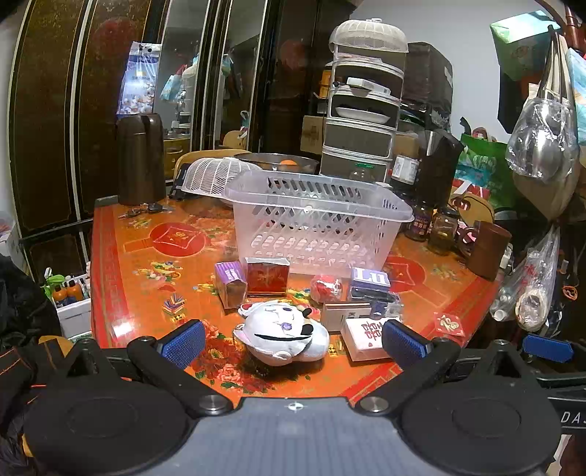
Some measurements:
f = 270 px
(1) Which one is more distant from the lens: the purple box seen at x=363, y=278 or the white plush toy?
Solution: the purple box
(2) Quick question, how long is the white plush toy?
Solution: 0.090 m
